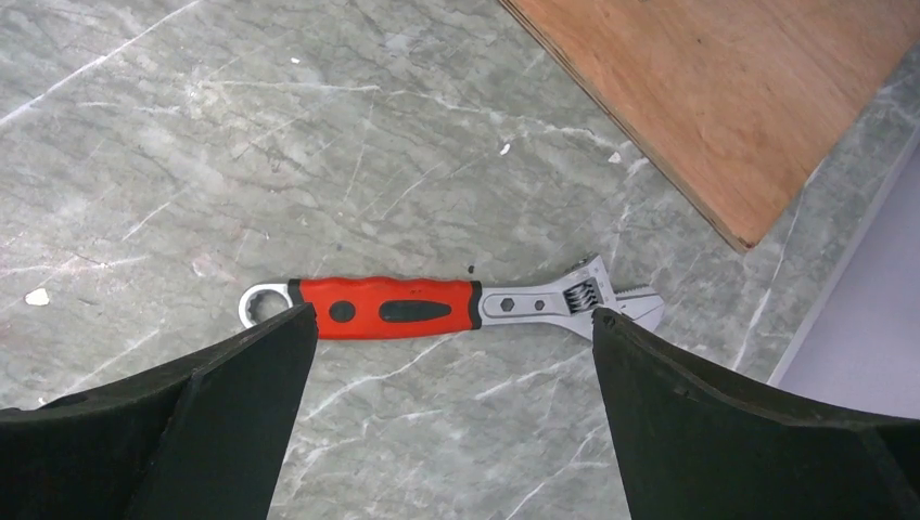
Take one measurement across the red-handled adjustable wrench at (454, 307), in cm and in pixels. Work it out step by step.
Physical size ≈ 24.9 cm
Endpoints: (245, 324), (654, 292)
Size in pixels = √((654 − 245)² + (324 − 292)²) = 410 px
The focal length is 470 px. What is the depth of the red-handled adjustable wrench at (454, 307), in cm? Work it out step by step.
Distance from the camera = focal length × physical size ÷ size in pixels = 470 × 24.9 ÷ 410 = 28.5 cm
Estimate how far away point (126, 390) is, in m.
0.08
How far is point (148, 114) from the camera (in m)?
0.25
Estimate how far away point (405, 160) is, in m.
0.28
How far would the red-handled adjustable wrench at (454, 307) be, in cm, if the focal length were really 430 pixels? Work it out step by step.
Distance from the camera = focal length × physical size ÷ size in pixels = 430 × 24.9 ÷ 410 = 26.1 cm
